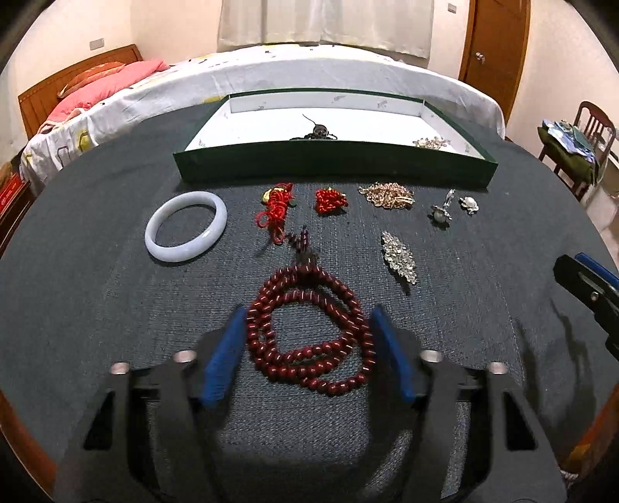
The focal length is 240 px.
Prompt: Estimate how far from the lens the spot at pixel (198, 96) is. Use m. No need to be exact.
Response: Approximately 0.48 meters

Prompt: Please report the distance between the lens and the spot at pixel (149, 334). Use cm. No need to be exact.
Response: Approximately 11 centimeters

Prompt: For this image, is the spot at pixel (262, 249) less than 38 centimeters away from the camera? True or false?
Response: True

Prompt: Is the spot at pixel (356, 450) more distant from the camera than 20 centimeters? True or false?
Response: False

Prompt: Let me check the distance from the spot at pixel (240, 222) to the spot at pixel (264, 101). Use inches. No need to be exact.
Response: Approximately 10 inches

